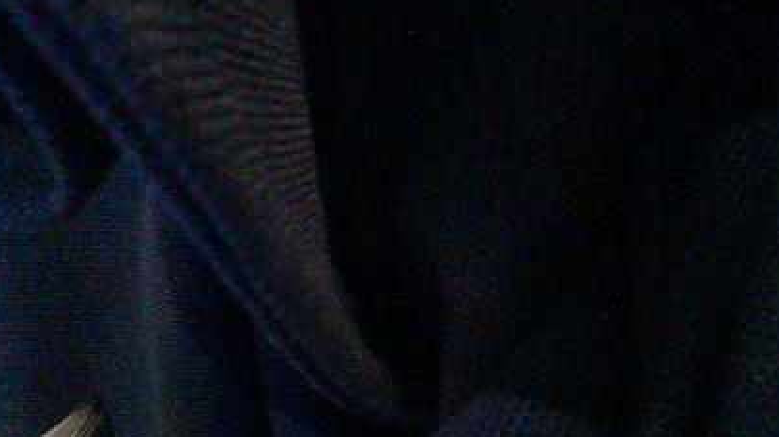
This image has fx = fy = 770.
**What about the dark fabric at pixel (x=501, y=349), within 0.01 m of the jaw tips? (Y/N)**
N.

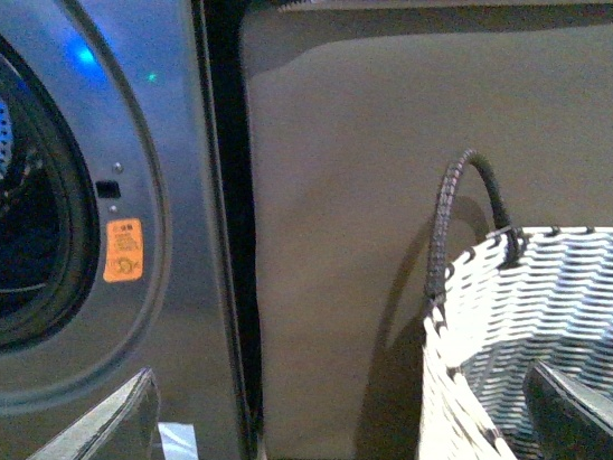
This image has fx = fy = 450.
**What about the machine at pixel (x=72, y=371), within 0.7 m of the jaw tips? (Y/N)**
Y.

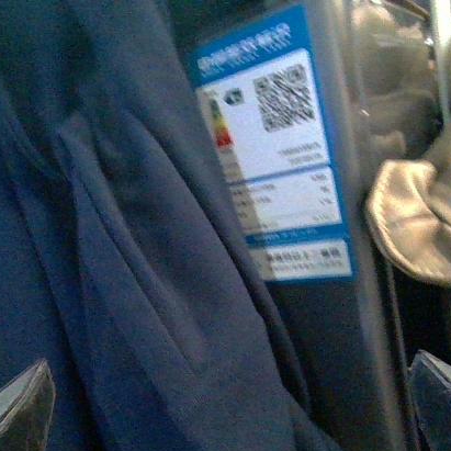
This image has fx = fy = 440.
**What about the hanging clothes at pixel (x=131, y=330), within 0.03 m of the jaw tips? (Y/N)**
N.

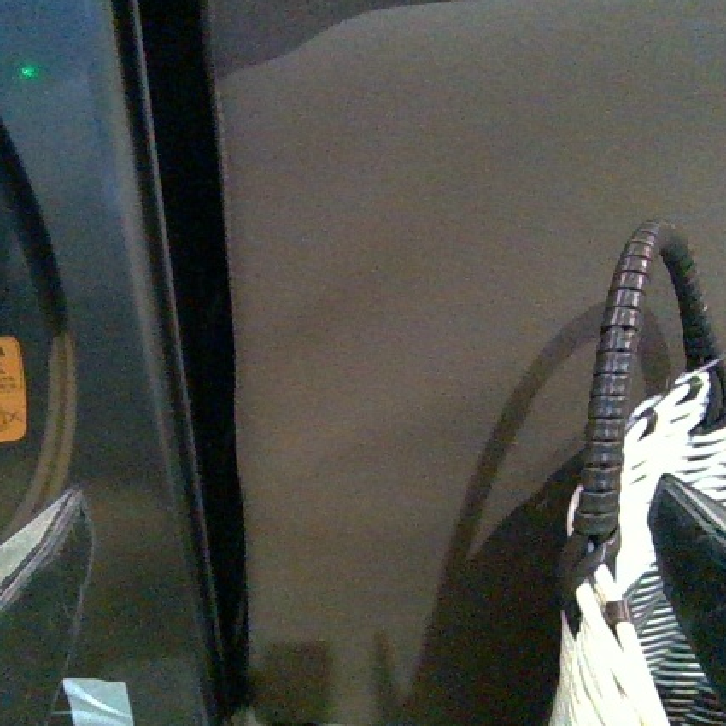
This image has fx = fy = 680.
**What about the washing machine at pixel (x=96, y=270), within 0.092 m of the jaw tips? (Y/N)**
N.

